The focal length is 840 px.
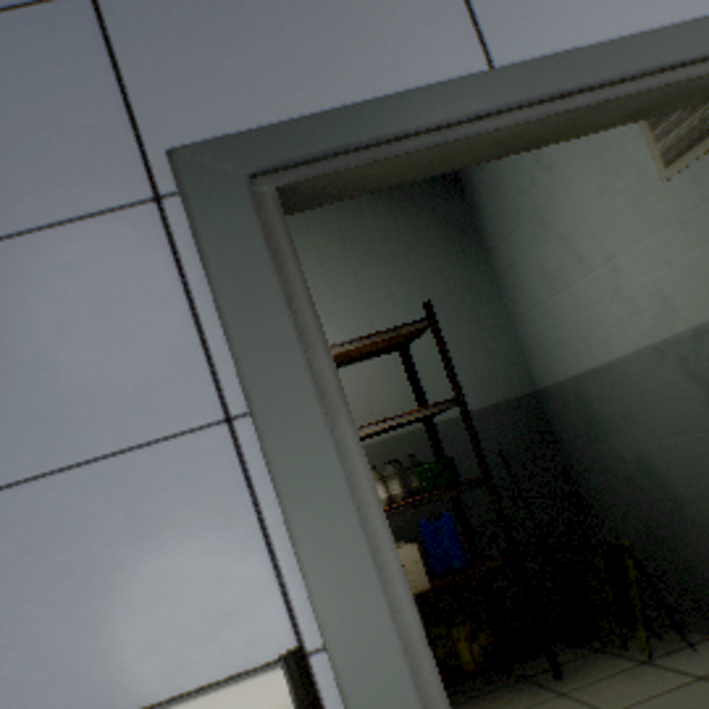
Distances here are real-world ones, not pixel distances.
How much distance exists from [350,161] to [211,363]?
1.77 ft

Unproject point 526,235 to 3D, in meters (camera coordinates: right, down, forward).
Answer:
(1.05, -0.74, 5.50)

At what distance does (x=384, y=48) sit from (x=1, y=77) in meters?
0.83

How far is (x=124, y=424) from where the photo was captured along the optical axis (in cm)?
164

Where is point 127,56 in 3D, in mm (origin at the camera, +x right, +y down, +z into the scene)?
(-496, -635, 1803)

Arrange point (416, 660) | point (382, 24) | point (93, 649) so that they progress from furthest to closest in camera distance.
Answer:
point (382, 24)
point (416, 660)
point (93, 649)

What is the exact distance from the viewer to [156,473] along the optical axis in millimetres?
1628

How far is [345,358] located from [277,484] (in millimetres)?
3870

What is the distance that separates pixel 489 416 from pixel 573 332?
34.3 inches

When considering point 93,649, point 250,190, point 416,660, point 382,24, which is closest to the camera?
point 93,649

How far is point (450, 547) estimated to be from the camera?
4.99 m

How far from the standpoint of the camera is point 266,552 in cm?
164

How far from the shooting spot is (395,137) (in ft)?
6.11

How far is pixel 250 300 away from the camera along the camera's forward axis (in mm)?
1714

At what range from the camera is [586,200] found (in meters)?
4.80

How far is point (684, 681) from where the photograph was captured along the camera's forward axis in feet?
13.7

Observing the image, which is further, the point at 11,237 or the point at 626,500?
the point at 626,500

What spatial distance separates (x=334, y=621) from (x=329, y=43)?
1.24 m

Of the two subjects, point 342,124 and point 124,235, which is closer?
point 124,235

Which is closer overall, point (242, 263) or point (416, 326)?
point (242, 263)

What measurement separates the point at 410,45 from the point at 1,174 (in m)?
0.94

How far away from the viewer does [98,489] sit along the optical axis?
1.60m

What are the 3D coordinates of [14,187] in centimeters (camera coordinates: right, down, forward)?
(-71, -34, 169)
